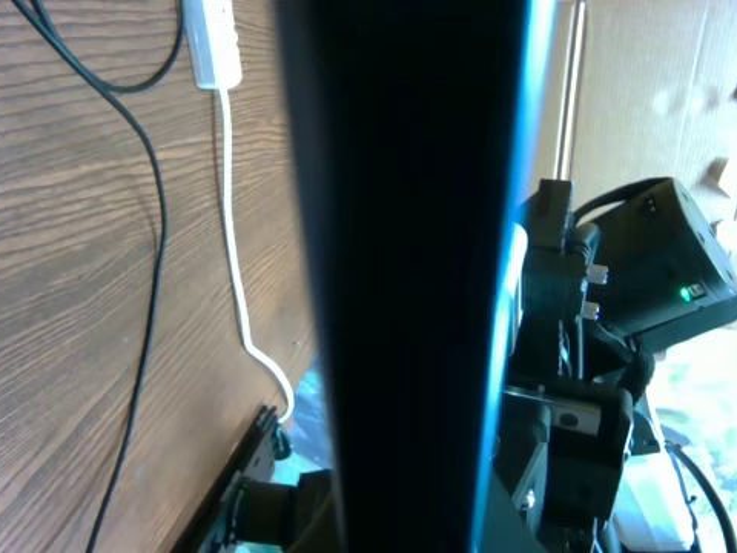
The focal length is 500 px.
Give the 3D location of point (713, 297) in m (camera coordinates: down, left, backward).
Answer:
(0.009, -0.146, -0.201)

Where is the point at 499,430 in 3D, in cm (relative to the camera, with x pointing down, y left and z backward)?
(5.0, -4.3, -16.0)

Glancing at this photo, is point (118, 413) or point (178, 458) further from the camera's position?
point (178, 458)

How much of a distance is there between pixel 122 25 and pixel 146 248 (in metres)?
0.175

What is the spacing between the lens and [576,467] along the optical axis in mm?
179

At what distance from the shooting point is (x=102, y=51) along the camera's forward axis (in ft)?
1.237

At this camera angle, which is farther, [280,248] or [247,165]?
[280,248]

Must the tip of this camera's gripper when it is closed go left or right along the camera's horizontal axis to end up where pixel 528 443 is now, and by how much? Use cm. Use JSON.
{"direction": "right", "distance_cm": 4.6}

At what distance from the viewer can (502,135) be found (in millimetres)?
43

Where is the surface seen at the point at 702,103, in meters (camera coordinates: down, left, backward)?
(-0.289, -0.558, -0.794)

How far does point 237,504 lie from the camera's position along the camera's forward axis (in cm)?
54.7

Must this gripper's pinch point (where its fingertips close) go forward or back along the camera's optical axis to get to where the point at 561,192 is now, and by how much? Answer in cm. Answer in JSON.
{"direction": "forward", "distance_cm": 5.4}

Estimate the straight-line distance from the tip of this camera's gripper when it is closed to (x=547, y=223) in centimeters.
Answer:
8.4

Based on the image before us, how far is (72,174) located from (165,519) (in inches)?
12.67

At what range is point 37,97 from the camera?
0.325 metres

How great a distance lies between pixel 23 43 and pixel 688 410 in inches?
47.74

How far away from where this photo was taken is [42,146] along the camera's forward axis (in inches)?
13.01

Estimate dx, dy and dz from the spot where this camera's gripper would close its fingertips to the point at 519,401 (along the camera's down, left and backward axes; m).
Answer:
(0.010, -0.048, -0.075)

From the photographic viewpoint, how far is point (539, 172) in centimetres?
88.9

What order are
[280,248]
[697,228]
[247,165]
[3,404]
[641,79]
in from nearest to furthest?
[697,228] < [3,404] < [247,165] < [280,248] < [641,79]

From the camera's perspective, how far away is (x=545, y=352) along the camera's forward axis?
17.2 cm

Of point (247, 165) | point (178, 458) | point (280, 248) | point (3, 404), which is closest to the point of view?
point (3, 404)

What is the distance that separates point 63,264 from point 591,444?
1.132 feet

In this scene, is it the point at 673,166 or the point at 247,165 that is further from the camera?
the point at 673,166

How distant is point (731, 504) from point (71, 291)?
1361 mm

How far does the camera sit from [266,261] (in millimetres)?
683

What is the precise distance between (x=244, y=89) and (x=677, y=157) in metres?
0.723
